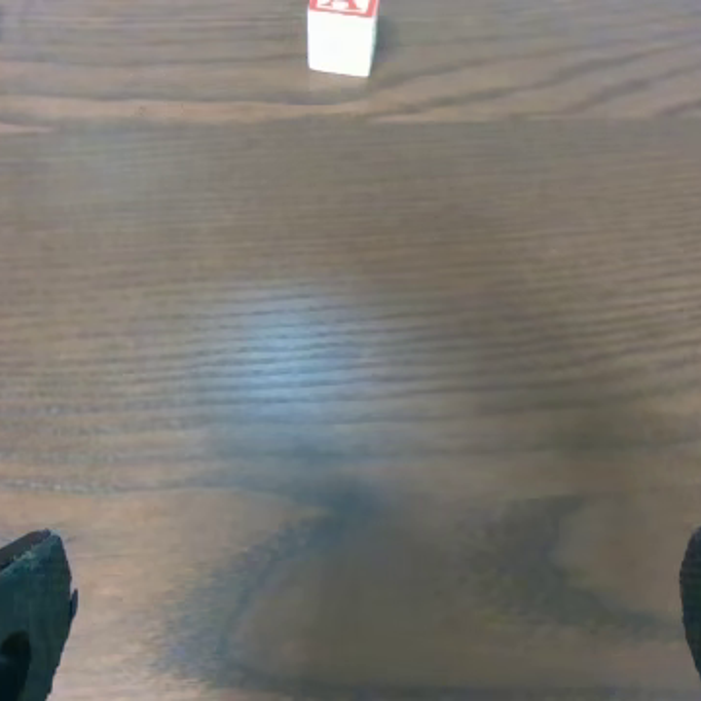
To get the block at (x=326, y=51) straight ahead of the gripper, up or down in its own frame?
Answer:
Shift up.
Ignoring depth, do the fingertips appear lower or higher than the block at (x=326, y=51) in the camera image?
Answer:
In the camera image, the fingertips appear lower than the block at (x=326, y=51).
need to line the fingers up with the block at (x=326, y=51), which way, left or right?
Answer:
Left.
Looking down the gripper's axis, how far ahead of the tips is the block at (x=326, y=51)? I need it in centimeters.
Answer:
Estimated 26 cm.
